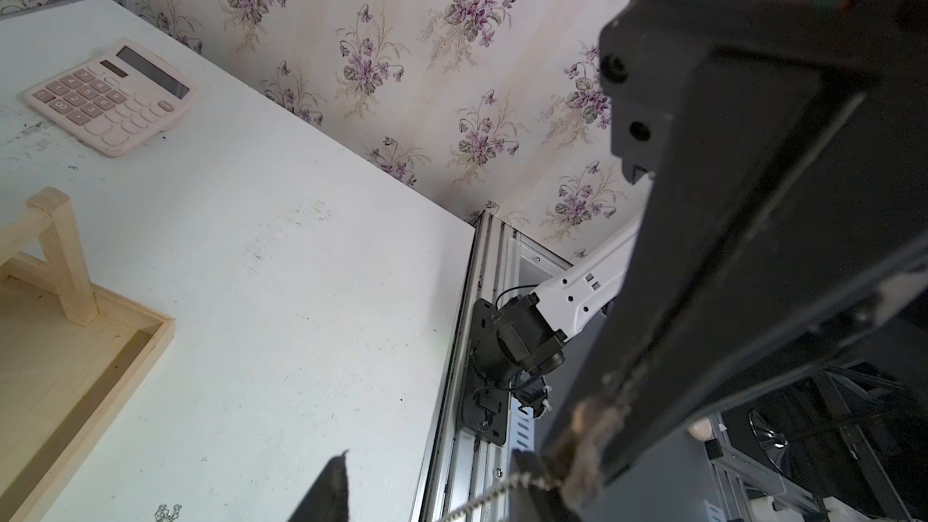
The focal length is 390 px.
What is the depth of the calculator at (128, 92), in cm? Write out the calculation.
Actual size ≈ 14.9 cm
Edge pixels: (64, 128), (174, 68)
Size in the image = sqrt((174 - 64)^2 + (128 - 68)^2) = 125 px
Distance = focal length * actual size / size in the image = 390 * 14.9 / 125 = 46.5 cm
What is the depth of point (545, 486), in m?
0.08
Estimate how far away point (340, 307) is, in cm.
50.1
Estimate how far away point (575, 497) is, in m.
0.07
